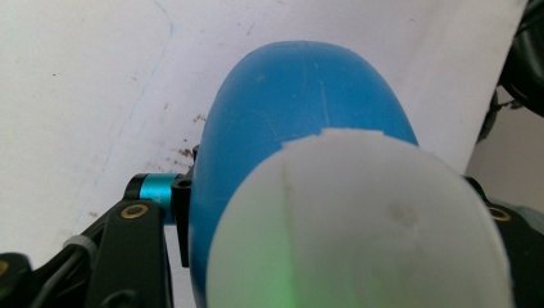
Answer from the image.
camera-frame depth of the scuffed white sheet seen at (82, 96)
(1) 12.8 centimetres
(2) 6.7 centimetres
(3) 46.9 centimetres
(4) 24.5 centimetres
4
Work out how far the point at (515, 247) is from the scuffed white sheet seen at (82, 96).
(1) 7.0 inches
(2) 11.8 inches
2
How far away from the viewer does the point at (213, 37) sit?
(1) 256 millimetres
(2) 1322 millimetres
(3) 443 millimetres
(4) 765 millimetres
1
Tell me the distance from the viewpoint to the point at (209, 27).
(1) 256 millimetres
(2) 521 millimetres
1
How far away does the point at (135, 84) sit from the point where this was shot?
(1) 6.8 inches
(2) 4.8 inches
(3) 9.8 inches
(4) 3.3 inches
3
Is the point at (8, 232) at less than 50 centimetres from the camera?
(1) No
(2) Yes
2
